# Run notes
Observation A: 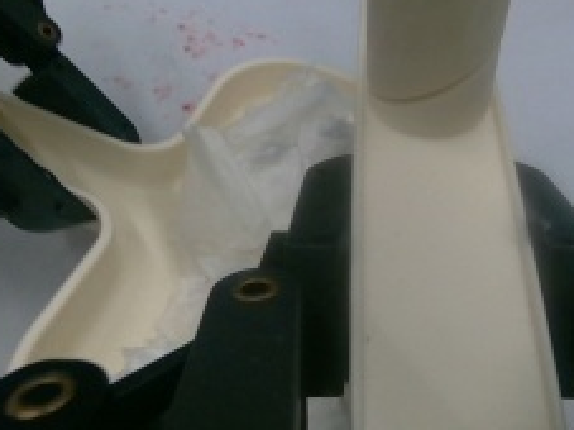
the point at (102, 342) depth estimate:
17.0 cm.
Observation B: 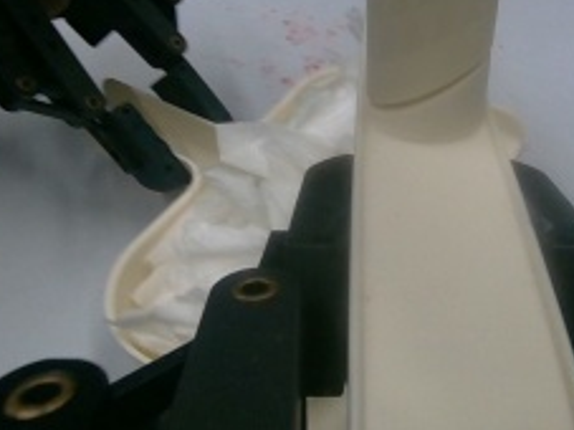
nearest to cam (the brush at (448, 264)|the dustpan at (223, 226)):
The brush.
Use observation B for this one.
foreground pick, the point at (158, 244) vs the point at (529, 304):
The point at (529, 304).
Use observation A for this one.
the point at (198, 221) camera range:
19.7 cm.
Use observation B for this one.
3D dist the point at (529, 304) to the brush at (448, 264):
1.3 cm.
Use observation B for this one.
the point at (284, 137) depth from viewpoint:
22.1 cm.
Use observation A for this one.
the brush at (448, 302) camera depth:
7.4 cm.
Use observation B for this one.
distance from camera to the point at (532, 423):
5.9 cm.
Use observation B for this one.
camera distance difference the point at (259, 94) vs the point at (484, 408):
24.7 cm.
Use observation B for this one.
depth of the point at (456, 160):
9.3 cm.
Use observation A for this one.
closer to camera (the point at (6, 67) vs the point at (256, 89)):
The point at (256, 89).
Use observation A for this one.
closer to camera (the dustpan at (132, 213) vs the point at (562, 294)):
The point at (562, 294).
